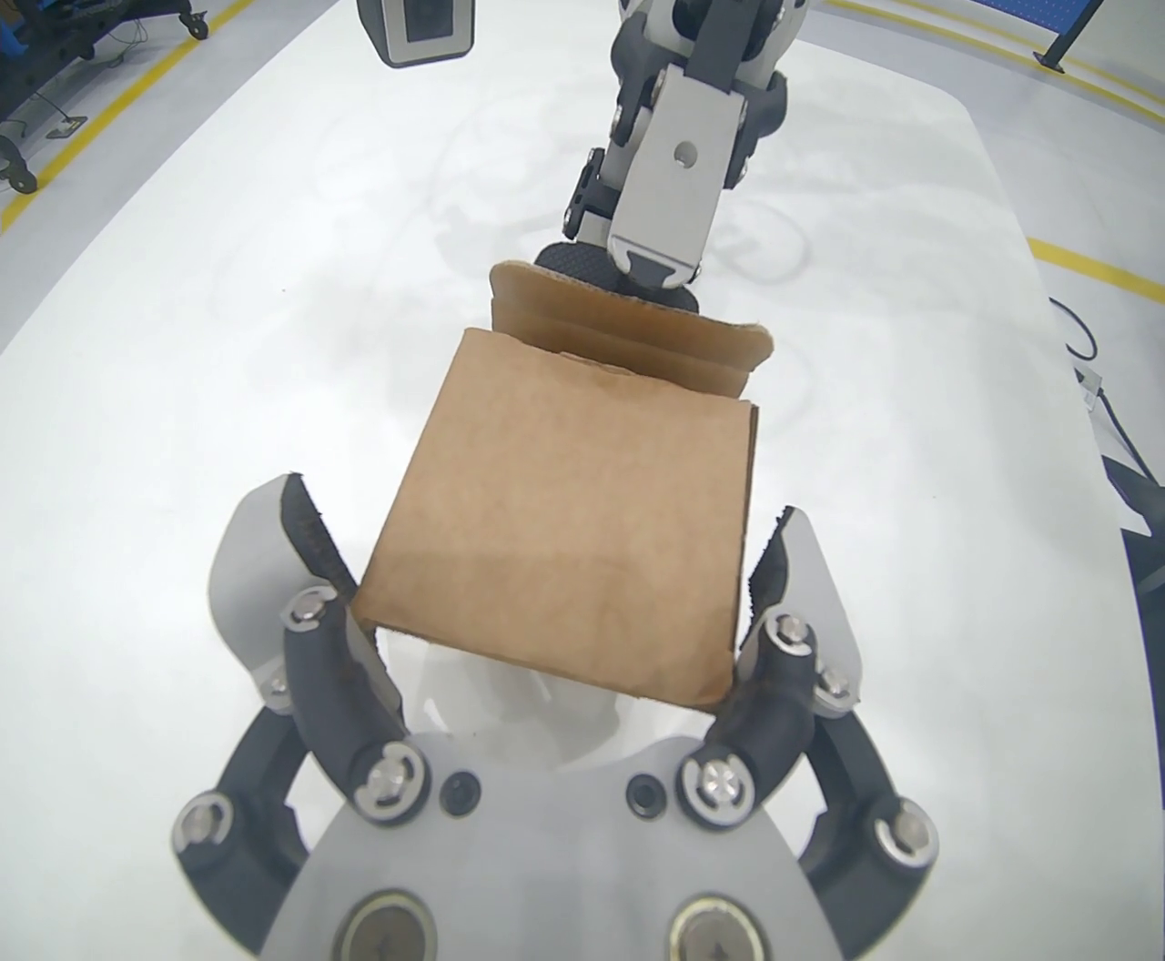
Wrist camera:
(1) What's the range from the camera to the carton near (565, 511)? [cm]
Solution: 10.8 centimetres
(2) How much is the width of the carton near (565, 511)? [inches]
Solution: 3.4 inches
